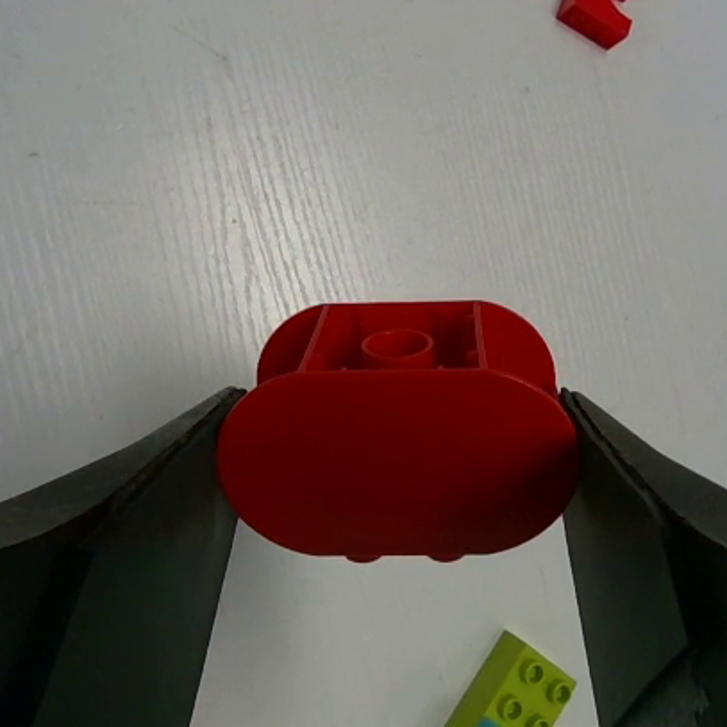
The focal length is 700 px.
If the picture were mirrored top-to-bottom, would the rounded red lego at (402, 427) then sit nearer the bottom edge than the lime brick at (522, 690)? Yes
To make the rounded red lego at (402, 427) bump the lime brick at (522, 690) by a sideways shove, should the shove go leftward or rightward, as the camera sees it? Rightward
If the rounded red lego at (402, 427) and the lime brick at (522, 690) were packed into a tray keeping their left-to-right order from the photo, which end would the lime brick at (522, 690) go in, right or left? Right
If each object's y is its pixel distance from the top edge of the image, which is nearer zero, the lime brick at (522, 690) or the rounded red lego at (402, 427)? The rounded red lego
